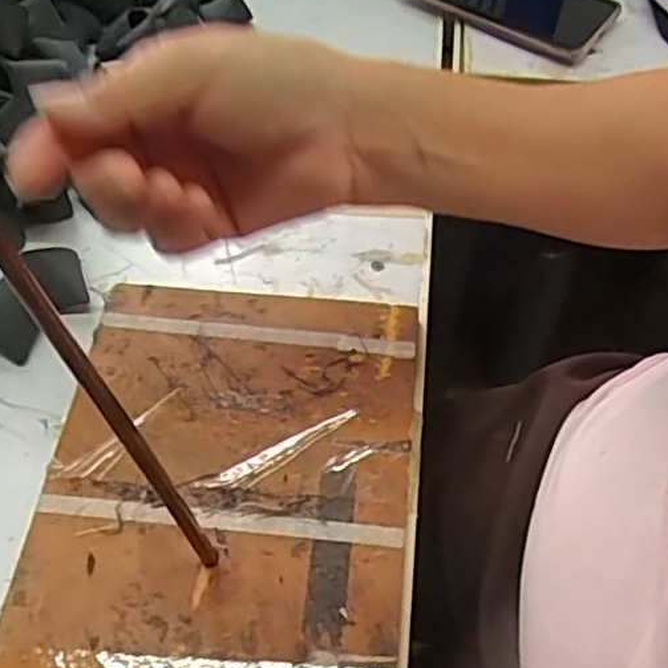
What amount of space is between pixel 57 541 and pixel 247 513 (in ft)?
0.296

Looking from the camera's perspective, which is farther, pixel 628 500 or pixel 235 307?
pixel 235 307

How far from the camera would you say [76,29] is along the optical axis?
1.868 ft

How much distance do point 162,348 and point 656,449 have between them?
0.839ft

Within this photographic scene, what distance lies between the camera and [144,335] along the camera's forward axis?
42.8 cm

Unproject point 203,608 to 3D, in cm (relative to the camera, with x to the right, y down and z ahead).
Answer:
(-5.8, 12.3, 34.5)

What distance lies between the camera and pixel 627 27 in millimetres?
578

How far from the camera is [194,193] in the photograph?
268 mm

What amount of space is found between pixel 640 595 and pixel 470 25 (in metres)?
0.440

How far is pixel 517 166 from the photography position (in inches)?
11.93

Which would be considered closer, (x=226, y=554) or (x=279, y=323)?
(x=226, y=554)

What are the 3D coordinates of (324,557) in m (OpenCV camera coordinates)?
(-0.004, 0.104, 0.356)

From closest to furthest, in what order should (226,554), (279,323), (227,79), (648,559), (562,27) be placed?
(227,79), (648,559), (226,554), (279,323), (562,27)

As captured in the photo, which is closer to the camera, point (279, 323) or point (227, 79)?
point (227, 79)

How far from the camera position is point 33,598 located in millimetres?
350

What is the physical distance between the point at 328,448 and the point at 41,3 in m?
0.384

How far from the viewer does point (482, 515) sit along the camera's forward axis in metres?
0.426

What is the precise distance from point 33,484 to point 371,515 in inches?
6.76

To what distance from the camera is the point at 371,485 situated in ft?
1.228

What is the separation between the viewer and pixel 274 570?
13.92 inches

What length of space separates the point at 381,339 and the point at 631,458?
14.6 centimetres

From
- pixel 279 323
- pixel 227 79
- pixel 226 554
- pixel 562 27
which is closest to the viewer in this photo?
pixel 227 79

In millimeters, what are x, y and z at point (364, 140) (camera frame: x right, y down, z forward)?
(11, -68, 268)
